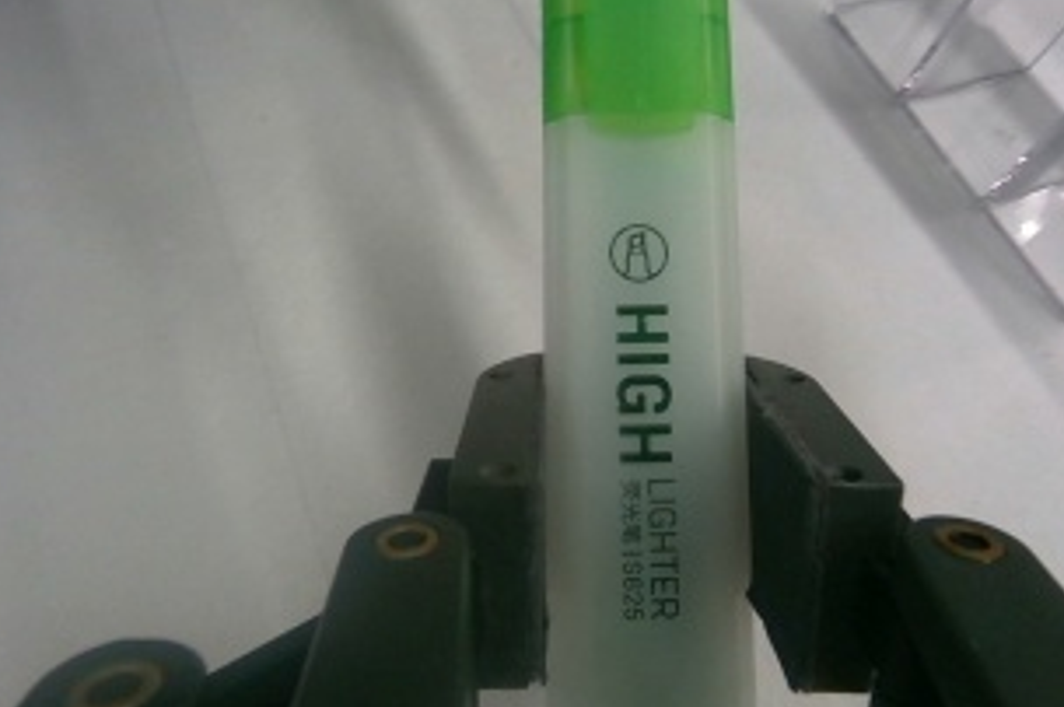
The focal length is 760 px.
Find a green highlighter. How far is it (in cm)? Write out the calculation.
Pixel: (642, 362)
Edge pixels: (544, 378), (743, 373)
Apparent size = √((743 - 544)² + (378 - 373)²) = 199 px
Real size ≈ 2.1 cm
Distance from the camera = focal length × real size / apparent size = 760 × 2.1 / 199 = 8.0 cm
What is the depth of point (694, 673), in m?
0.074
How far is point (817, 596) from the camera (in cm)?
7.1
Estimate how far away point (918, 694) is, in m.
0.064
